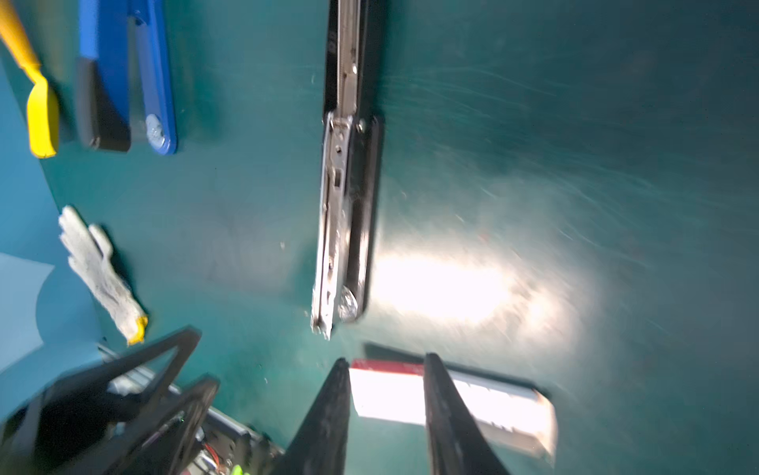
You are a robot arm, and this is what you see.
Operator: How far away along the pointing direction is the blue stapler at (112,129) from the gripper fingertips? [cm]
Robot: 16.0
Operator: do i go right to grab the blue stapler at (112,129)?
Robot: no
